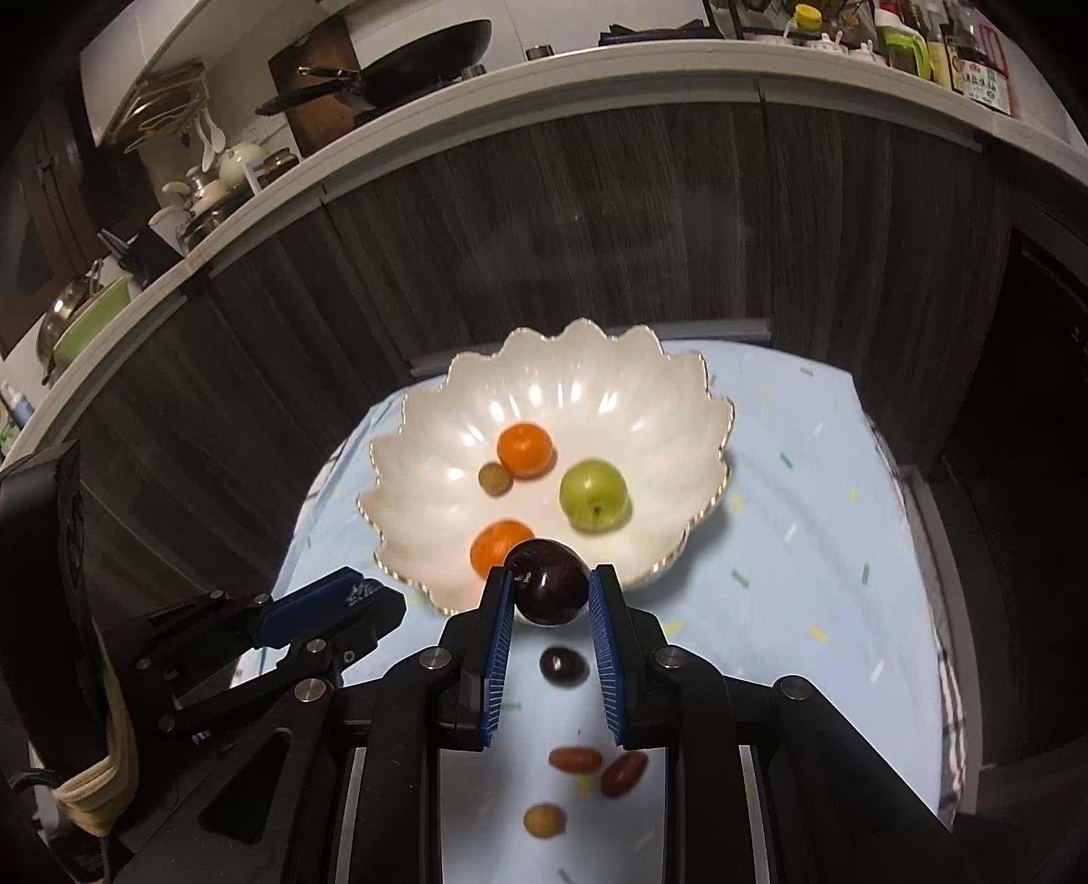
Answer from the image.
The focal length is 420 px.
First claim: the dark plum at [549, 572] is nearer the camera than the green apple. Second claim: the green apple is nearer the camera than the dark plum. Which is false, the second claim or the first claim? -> the second claim
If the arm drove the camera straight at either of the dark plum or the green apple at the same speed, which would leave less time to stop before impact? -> the dark plum
